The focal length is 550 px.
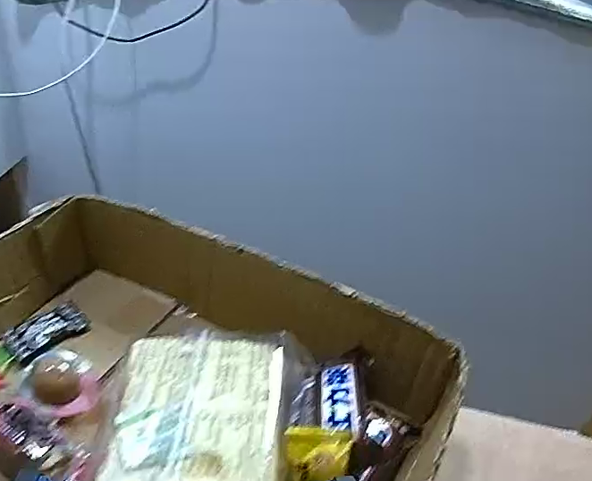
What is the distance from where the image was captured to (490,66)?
567 millimetres

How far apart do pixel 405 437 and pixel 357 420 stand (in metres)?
0.039

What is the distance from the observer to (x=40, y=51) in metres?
0.676

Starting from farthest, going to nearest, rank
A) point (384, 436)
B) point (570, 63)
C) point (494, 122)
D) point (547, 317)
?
1. point (547, 317)
2. point (494, 122)
3. point (570, 63)
4. point (384, 436)

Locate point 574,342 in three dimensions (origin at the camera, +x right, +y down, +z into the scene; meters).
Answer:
(0.410, 0.125, 0.719)

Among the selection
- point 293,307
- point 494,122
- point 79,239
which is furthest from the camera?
point 494,122

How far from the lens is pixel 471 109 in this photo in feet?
1.966

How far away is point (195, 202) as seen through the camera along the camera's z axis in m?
0.759

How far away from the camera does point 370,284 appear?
75.7 centimetres

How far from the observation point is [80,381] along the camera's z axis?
10.76 inches

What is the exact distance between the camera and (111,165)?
0.759 metres

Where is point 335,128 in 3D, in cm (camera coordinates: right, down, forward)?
(5.0, -13.4, 65.3)

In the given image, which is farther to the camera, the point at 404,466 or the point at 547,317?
the point at 547,317

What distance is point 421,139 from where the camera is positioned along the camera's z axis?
24.96 inches

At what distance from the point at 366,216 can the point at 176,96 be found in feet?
0.929

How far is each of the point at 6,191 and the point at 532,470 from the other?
0.821 m

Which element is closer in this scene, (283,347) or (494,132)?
(283,347)

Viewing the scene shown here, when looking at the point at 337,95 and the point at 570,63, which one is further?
the point at 337,95

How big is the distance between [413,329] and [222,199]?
514 mm

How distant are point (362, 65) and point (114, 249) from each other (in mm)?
384

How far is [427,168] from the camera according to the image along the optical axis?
2.137ft

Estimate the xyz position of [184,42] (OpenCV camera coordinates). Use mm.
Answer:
(-124, -246, 637)

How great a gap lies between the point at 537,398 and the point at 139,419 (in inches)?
28.89
